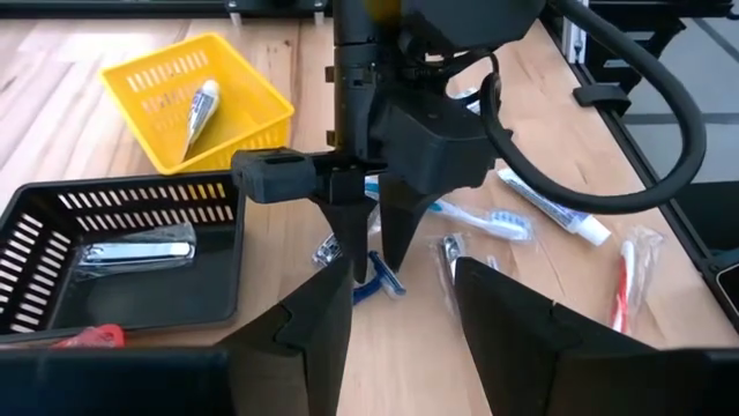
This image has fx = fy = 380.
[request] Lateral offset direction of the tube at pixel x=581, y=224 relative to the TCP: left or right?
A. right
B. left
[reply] A.
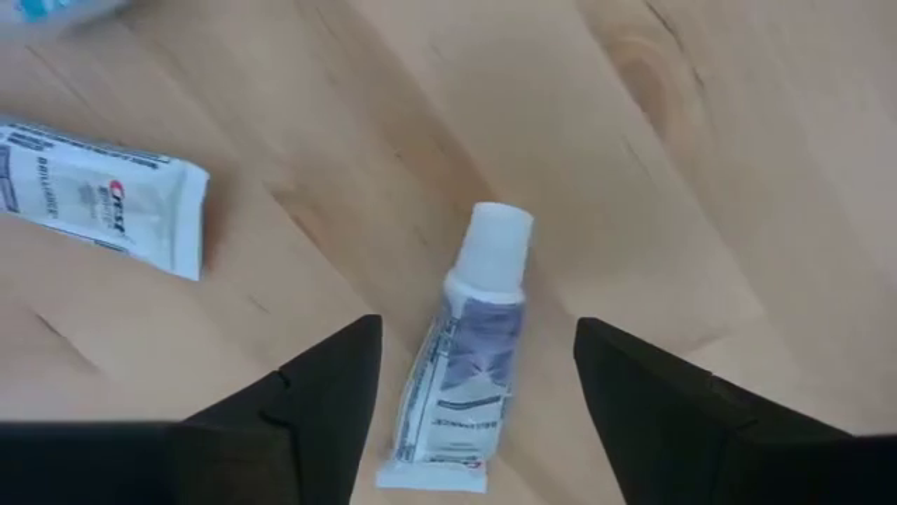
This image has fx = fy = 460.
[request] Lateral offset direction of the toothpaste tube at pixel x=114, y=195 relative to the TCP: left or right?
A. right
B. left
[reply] B.
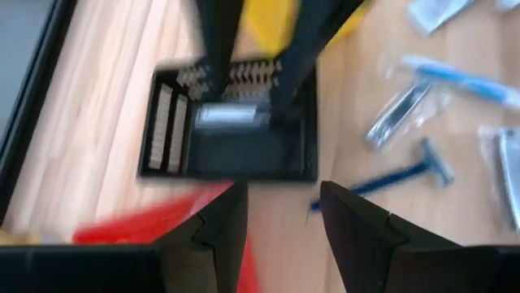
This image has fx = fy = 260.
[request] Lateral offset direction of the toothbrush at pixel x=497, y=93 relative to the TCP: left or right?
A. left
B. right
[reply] B.
